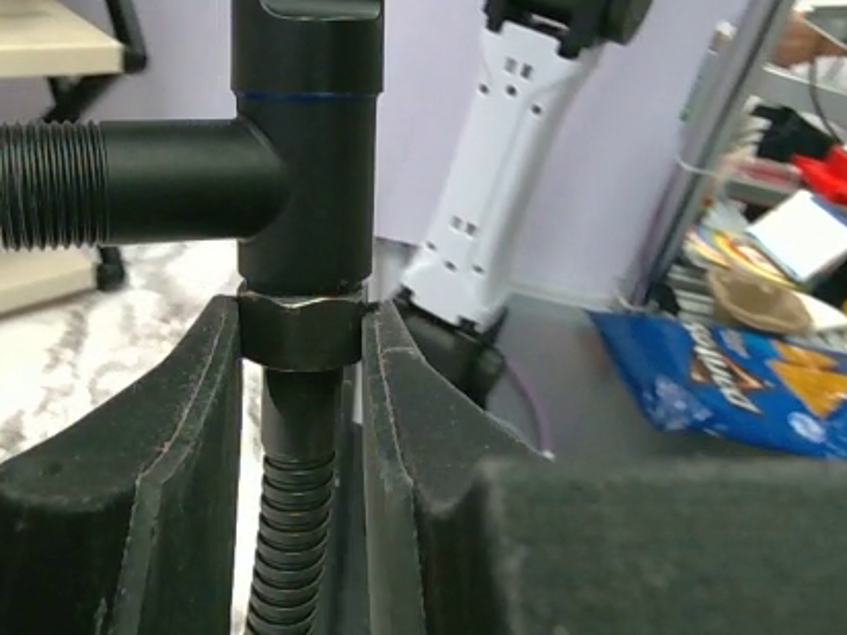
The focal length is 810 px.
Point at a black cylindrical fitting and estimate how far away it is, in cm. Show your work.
Position in the image: (72, 185)
Endpoints: (135, 121), (138, 240)
Apparent size = √((138 - 135)² + (240 - 121)²) = 119 px
Actual size ≈ 1.9 cm
Distance = focal length × actual size / apparent size = 810 × 1.9 / 119 = 12.9 cm
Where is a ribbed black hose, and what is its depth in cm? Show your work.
Position in the image: (286, 566)
Endpoints: (256, 572), (321, 581)
Apparent size = √((321 - 256)² + (581 - 572)²) = 66 px
Actual size ≈ 1.2 cm
Distance = focal length × actual size / apparent size = 810 × 1.2 / 66 = 14.7 cm
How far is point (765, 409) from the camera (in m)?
0.719
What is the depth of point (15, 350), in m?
0.629
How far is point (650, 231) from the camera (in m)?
0.847
